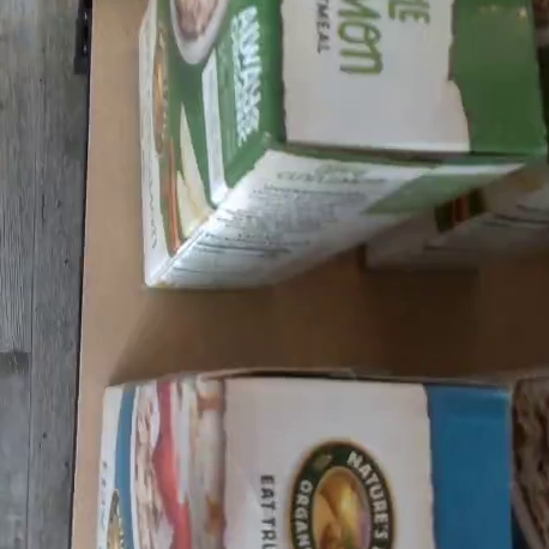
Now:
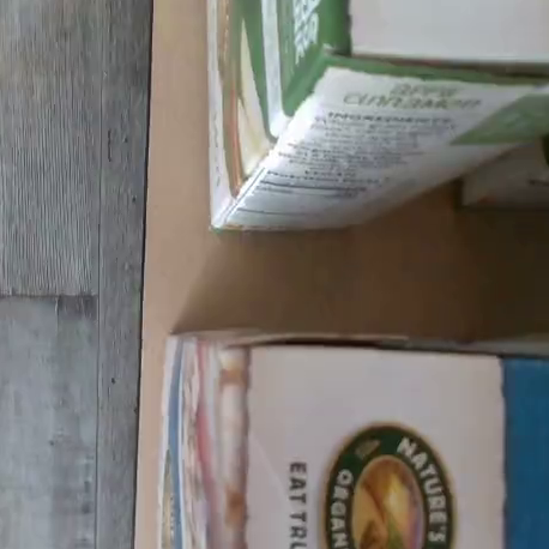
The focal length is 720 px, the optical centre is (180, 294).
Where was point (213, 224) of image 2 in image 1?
[147, 283]
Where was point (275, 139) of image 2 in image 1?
[215, 207]
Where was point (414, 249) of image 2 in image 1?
[326, 307]
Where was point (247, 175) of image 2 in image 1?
[186, 237]
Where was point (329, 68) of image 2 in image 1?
[267, 151]
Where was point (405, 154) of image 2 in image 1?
[323, 221]
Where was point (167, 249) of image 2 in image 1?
[102, 306]
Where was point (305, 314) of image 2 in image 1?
[231, 366]
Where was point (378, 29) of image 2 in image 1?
[308, 122]
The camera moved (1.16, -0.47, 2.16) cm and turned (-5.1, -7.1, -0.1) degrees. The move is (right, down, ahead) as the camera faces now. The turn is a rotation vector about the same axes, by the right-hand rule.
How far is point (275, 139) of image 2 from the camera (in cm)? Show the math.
Same point in image 1: (215, 207)
Lens distortion: small
Without the rotation = (215, 207) rotated by (5.1, 7.1, 0.1) degrees = (307, 139)
Parallax in x = 307 − 275 = 32 px
Pixels from centre = 307 − 180 = 127 px
Depth = (focal length × move right − pixels from centre × move ahead) / parallax = (720 × 1.16 − 127 × 2.16) / 32 = (835.2 − 274.32) / 32 = 560.88 / 32 = 17.5 cm
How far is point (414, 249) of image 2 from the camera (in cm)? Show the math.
Same point in image 1: (326, 307)
Lens distortion: small
Without the rotation = (326, 307) rotated by (5.1, 7.1, 0.1) degrees = (422, 242)
Parallax in x = 422 − 414 = 8 px, too small to triangulate
Depth ≈ 32.3 cm
